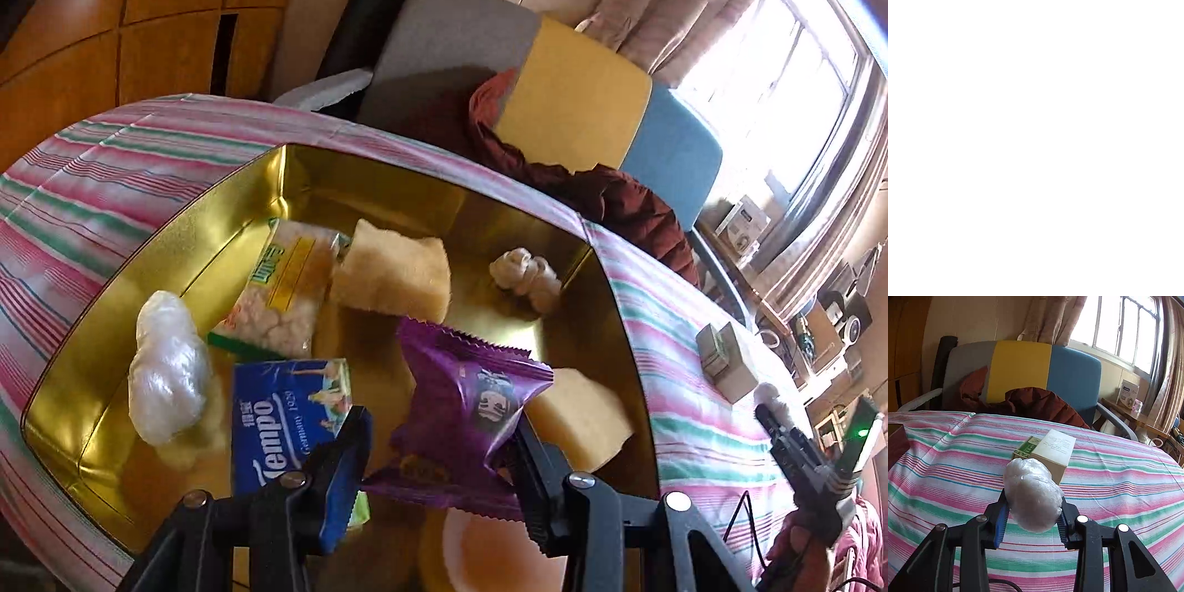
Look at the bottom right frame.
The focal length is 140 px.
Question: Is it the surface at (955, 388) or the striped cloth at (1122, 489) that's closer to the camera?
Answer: the striped cloth at (1122, 489)

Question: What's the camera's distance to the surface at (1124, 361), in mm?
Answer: 1017 millimetres

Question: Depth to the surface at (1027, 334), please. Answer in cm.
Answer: 84.9 centimetres

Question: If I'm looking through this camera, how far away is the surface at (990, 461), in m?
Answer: 0.223 metres

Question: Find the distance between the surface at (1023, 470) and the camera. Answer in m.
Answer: 0.108 metres

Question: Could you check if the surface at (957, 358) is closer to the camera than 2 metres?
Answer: yes

